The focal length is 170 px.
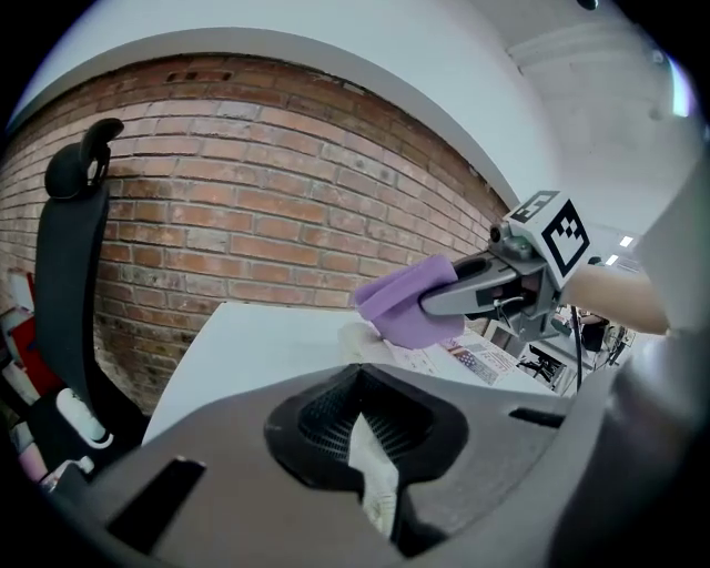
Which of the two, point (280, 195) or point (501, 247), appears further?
point (280, 195)

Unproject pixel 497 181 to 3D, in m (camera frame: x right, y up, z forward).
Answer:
(0.641, 0.466, 0.559)

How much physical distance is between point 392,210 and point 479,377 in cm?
53.5

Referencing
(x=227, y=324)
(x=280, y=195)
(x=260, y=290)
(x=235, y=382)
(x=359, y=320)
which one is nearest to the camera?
(x=235, y=382)

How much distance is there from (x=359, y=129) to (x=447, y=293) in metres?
0.525

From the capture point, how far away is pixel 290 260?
1.420 ft

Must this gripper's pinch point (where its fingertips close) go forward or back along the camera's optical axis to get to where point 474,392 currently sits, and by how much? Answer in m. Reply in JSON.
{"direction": "back", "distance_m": 0.049}

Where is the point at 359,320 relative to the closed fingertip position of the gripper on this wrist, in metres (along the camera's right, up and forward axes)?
(0.002, -0.061, 0.406)

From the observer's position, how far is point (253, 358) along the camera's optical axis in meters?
0.249

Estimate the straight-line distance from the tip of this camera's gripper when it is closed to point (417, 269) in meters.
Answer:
0.108

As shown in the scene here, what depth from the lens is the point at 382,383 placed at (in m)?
0.081

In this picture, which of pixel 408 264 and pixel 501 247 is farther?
pixel 408 264

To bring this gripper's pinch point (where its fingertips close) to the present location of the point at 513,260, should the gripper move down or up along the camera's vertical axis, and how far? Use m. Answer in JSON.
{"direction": "up", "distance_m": 0.077}

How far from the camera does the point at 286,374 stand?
9.58 inches

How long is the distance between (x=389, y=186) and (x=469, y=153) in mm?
380

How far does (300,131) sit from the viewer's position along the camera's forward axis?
1.106ft

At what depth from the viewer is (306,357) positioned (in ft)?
0.973

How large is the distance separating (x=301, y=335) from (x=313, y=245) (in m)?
0.239

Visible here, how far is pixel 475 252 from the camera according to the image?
0.759m

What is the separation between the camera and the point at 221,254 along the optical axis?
356 mm

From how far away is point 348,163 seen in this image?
0.414m

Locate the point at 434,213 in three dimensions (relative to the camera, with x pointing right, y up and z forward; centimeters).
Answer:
(29.6, 26.7, 58.0)

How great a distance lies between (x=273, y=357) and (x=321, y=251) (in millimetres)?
299

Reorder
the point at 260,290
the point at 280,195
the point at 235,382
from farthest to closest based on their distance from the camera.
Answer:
the point at 260,290, the point at 280,195, the point at 235,382

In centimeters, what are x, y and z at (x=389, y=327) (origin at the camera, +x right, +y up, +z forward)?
(4.0, -5.4, 19.6)

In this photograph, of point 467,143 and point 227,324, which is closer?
point 227,324

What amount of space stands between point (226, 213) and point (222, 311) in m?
0.241
